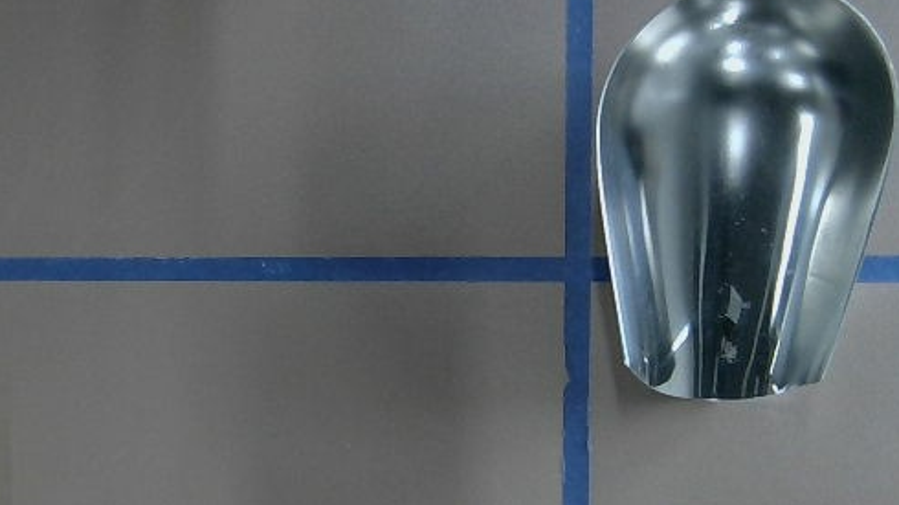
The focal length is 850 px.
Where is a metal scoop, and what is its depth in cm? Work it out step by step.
Location: (743, 184)
Endpoints: (598, 103), (889, 152)
Span in the image = sqrt((889 - 598)**2 + (152 - 103)**2) = 295 px
Physical span ~ 9.8 cm
Distance from the camera = focal length * physical span / span in the image = 850 * 9.8 / 295 = 28.2 cm
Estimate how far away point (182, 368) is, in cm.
35.5
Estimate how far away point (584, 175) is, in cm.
33.5
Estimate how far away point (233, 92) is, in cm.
35.6
